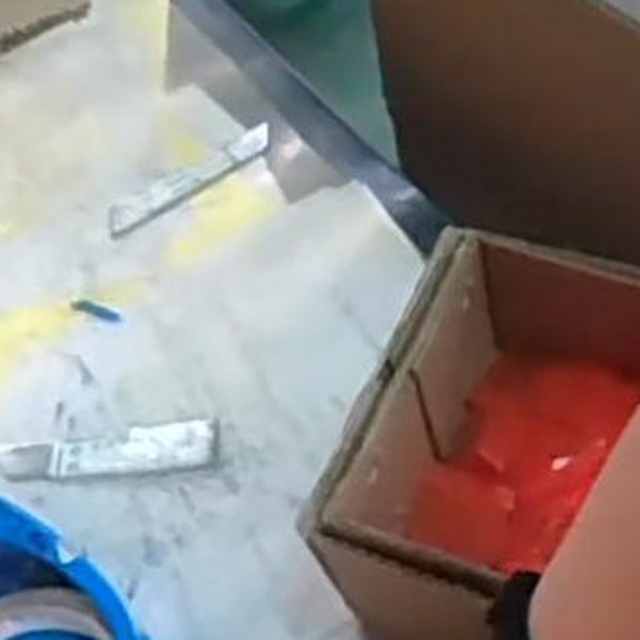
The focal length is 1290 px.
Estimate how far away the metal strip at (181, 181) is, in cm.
72.3
